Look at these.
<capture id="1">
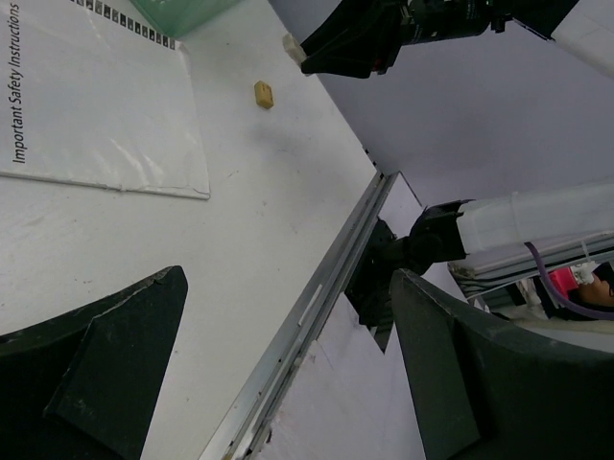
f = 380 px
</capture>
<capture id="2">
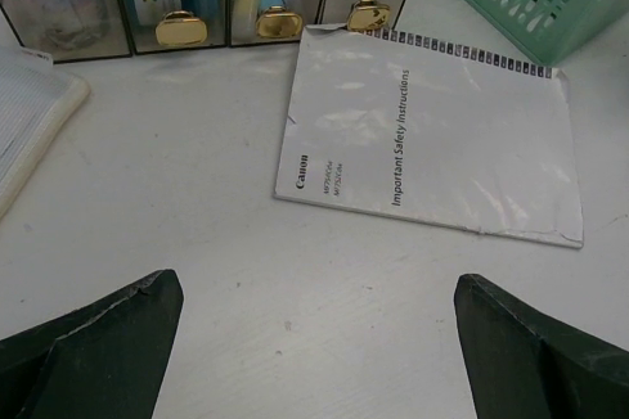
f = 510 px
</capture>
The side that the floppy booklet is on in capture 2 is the right.
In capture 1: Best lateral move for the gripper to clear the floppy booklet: right.
